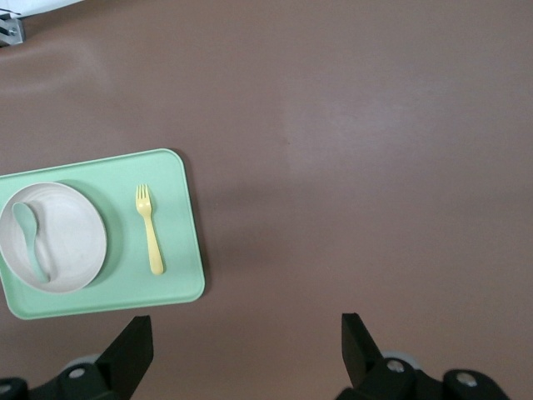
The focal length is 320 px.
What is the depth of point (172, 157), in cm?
53.6
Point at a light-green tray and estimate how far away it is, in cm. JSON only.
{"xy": [125, 283], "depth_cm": 57.7}
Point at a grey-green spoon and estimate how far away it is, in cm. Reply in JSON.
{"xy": [25, 216], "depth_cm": 55.4}
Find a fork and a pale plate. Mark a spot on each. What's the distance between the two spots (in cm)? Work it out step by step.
Fork: pixel (143, 204), depth ≈ 54.6 cm
Pale plate: pixel (71, 242), depth ≈ 57.1 cm
Gap across the image ≈ 15.6 cm
Depth gap = 57.1 - 54.6 = 2.5 cm
Total distance = √(gap across the image² + depth gap²) = √(15.6² + 2.5²) = 15.8 cm
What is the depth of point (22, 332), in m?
0.615
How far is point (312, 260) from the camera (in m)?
0.543
